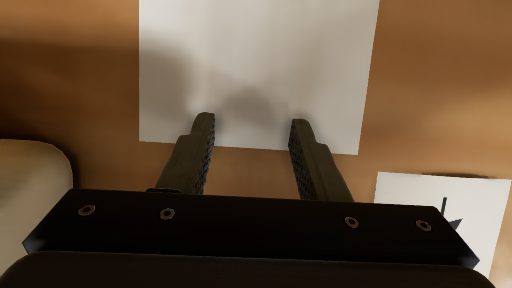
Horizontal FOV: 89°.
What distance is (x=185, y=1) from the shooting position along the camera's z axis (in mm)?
159

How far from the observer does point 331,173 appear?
0.112m

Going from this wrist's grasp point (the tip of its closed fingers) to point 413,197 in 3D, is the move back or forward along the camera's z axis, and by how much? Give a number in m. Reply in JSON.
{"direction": "forward", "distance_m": 0.022}

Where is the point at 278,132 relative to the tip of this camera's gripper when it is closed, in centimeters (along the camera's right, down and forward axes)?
(1.7, 0.1, 1.2)

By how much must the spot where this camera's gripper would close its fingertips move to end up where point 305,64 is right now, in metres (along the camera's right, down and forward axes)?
(0.034, -0.042, 0.005)

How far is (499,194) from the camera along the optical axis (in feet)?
0.621

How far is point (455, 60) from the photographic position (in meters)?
0.173

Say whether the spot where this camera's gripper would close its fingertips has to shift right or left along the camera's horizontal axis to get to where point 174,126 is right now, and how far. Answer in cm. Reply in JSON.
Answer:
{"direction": "left", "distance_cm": 5.2}

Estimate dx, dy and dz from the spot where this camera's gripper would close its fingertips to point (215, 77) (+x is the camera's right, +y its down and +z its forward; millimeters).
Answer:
(-24, -34, 3)

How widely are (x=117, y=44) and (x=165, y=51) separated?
0.097ft

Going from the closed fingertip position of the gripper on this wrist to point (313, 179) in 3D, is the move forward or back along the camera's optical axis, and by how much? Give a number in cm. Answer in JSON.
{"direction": "back", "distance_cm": 5.5}

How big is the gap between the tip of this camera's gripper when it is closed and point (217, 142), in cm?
2.7

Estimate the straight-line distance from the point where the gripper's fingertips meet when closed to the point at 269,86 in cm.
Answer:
3.1

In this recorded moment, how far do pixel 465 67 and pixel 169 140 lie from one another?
0.203 metres

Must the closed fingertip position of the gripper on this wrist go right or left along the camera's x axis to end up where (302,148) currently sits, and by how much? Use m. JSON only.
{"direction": "right", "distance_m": 0.025}

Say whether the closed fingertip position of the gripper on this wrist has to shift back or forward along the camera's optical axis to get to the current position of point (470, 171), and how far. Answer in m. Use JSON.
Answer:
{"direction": "forward", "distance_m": 0.023}

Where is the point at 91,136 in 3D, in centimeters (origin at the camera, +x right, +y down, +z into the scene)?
(-10.8, -0.5, 17.0)

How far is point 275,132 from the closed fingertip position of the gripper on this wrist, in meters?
0.019

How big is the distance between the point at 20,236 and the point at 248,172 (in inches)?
4.86

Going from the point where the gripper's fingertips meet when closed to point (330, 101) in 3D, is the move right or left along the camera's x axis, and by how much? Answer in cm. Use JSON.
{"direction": "right", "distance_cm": 5.2}
